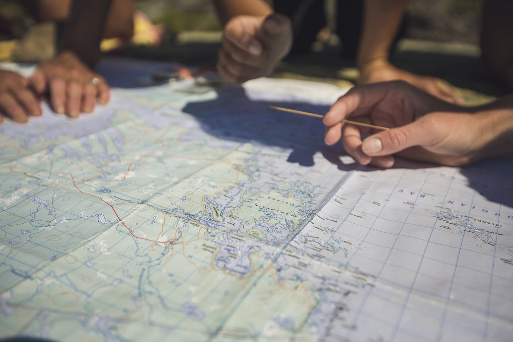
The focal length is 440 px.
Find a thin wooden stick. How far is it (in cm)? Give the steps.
Location: (322, 116)
Edge pixels: (267, 106), (388, 129)
Apparent span = sqrt((388 - 267)^2 + (129 - 106)^2) = 123 px
Physical span: about 11.0 cm
Depth = focal length * physical span / apparent span = 440 * 11.0 / 123 = 39.3 cm
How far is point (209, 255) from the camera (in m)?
0.299
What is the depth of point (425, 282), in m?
0.285
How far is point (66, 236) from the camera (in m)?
0.312
